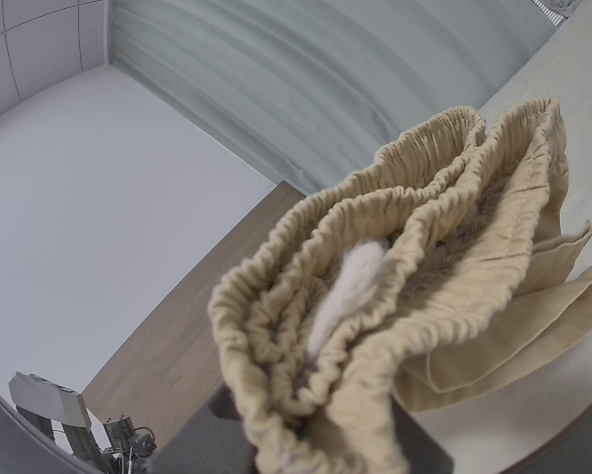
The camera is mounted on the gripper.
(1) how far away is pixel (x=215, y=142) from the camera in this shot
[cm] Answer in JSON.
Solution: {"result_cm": 138.6}
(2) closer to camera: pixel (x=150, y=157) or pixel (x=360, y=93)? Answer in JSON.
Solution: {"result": "pixel (x=360, y=93)"}
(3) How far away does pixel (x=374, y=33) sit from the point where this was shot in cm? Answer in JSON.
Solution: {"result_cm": 63.4}
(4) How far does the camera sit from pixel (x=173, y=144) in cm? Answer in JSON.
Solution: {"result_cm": 125.4}
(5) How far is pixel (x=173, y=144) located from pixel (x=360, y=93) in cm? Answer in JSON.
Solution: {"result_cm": 114.5}
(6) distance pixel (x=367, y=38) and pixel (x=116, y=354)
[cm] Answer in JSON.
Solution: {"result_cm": 157.0}
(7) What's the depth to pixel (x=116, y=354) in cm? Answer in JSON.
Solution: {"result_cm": 67.5}
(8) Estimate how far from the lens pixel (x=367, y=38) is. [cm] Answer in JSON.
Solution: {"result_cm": 66.2}
